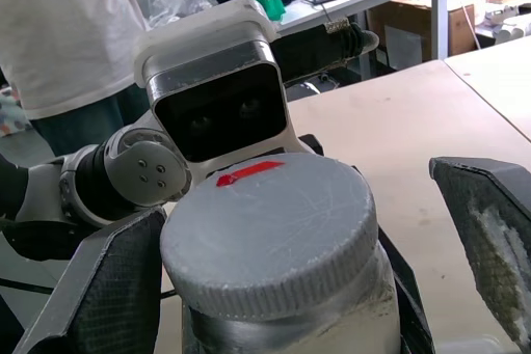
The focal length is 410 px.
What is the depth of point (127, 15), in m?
1.00
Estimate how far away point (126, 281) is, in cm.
7.6
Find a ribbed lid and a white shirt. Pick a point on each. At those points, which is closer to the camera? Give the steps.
Ribbed lid: at (260, 247), depth ≈ 7.4 cm
White shirt: at (61, 31), depth ≈ 93.8 cm
Compare the depths: 7.4 < 93.8
Closer to the camera: ribbed lid
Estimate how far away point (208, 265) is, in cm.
7.5
